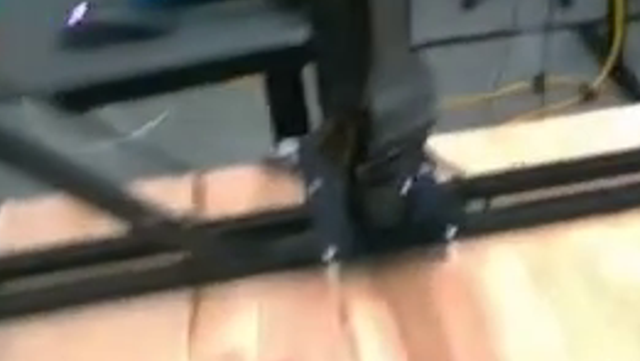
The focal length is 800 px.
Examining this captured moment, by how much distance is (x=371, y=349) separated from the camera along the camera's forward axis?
60.8cm

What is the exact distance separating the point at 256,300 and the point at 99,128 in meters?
0.383

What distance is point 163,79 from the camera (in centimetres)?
95.5

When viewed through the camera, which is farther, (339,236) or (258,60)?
(258,60)

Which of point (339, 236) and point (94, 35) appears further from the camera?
point (94, 35)

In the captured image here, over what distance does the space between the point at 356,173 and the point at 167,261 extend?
18.3 cm

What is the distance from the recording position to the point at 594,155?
30.41 inches

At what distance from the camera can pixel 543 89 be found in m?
2.628

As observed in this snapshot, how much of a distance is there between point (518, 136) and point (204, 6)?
0.440 m

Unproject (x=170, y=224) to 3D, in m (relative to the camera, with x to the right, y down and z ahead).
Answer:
(-0.119, 0.038, 0.681)

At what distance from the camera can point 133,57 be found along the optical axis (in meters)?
0.968

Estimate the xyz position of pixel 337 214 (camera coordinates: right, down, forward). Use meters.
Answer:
(0.017, 0.031, 0.706)

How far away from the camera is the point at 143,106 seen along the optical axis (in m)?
1.038

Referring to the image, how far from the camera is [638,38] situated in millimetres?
2771

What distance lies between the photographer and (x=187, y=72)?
3.131 ft

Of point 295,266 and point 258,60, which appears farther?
point 258,60

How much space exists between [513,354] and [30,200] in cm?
51.8

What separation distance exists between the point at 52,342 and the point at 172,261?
11.4cm

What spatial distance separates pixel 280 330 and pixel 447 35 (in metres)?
2.568

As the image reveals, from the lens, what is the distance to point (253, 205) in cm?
79.8

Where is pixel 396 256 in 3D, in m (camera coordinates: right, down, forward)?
(0.068, 0.067, 0.701)
